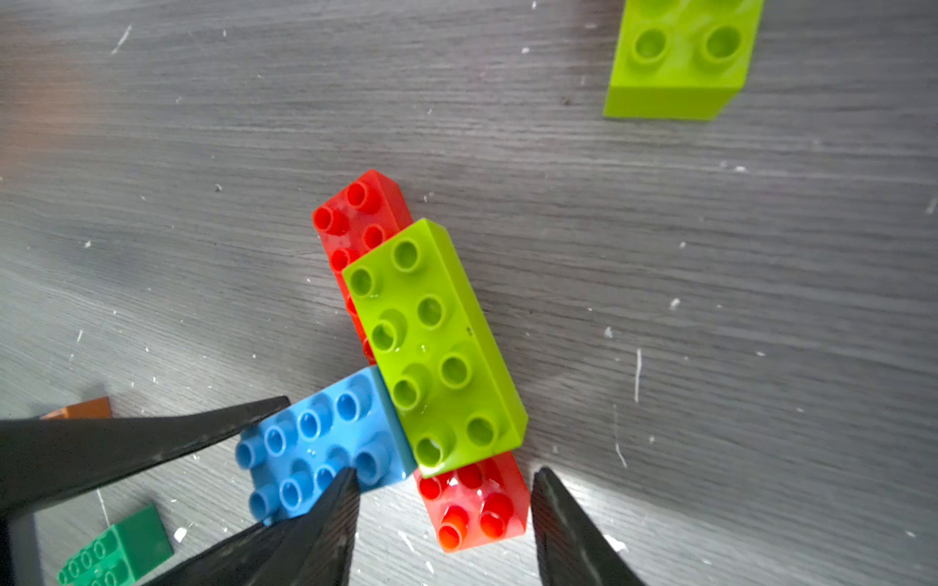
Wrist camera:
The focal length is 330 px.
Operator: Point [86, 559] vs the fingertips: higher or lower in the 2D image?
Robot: Point [86, 559] is lower in the 2D image.
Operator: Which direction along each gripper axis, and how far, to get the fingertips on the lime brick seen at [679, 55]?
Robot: Shift 6.0cm right, 10.2cm up and 4.2cm forward.
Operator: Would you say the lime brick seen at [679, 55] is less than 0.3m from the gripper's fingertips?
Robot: yes
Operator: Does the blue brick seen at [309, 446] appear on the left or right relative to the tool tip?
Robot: Left for the blue brick seen at [309, 446].
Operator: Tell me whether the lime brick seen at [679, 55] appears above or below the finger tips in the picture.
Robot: The lime brick seen at [679, 55] appears above the finger tips in the picture.
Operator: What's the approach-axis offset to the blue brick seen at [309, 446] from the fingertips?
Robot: 1.1cm from the fingertips.
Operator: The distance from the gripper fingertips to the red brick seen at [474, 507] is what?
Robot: roughly 1.7cm
